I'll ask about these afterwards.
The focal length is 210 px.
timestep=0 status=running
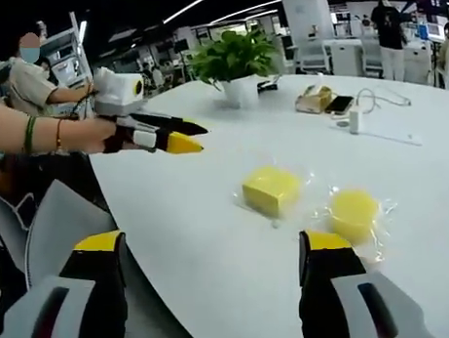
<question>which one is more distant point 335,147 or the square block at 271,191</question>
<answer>point 335,147</answer>
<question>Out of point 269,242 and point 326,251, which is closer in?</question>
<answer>point 326,251</answer>
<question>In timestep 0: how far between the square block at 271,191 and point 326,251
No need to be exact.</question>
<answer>about 10 inches</answer>
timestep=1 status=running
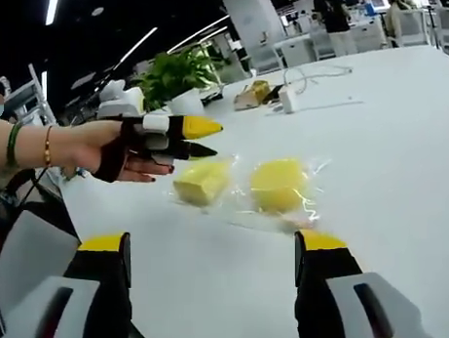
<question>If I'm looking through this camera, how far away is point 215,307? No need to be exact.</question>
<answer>about 7 inches</answer>
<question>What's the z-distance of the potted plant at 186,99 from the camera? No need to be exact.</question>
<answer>about 32 inches</answer>
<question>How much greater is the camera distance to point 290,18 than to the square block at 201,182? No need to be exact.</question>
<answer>about 159 inches</answer>
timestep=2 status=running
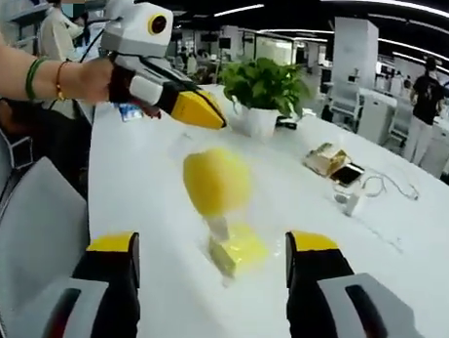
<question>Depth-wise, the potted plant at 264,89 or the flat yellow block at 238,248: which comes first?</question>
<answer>the flat yellow block</answer>
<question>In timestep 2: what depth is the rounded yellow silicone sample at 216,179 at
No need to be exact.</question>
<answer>about 8 inches</answer>
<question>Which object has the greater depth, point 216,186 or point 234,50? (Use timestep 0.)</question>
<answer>point 234,50</answer>
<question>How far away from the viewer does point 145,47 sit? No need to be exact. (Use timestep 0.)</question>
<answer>about 173 inches</answer>
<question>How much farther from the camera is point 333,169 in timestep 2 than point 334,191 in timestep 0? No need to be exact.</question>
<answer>10 inches</answer>
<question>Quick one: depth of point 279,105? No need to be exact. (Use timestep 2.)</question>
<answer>about 28 inches</answer>
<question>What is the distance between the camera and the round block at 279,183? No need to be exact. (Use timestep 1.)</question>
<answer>about 10 inches</answer>
